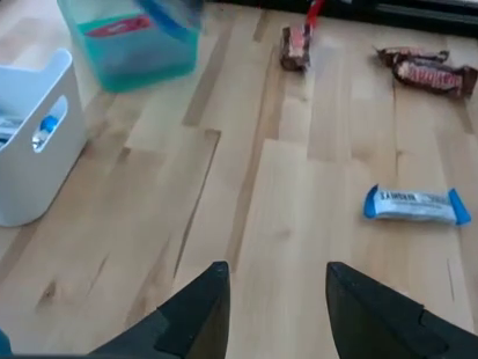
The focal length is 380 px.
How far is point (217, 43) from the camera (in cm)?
48.2
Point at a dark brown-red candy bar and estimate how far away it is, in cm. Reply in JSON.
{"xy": [425, 74], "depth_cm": 43.2}
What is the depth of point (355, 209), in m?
0.33
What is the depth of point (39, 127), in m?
0.31
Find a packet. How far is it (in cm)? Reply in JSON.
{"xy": [412, 206], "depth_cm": 31.4}
